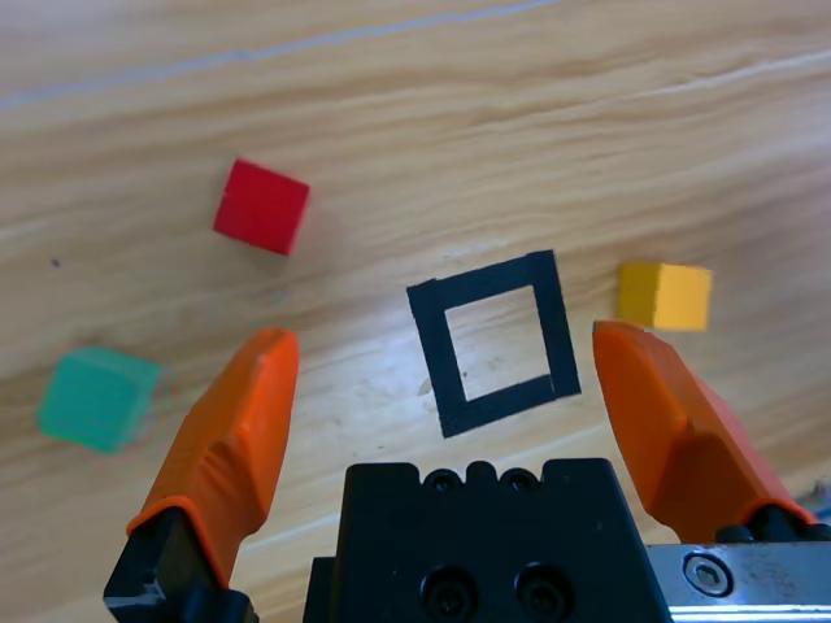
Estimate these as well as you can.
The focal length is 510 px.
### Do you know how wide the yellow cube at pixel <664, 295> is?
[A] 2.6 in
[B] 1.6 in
B

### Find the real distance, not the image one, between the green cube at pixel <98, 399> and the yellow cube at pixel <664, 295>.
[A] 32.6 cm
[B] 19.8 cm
A

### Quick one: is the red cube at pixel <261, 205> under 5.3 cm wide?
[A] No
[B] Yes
B

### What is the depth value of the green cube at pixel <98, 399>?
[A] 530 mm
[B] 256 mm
B

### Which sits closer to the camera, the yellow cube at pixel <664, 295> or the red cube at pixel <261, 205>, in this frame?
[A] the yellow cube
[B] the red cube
B

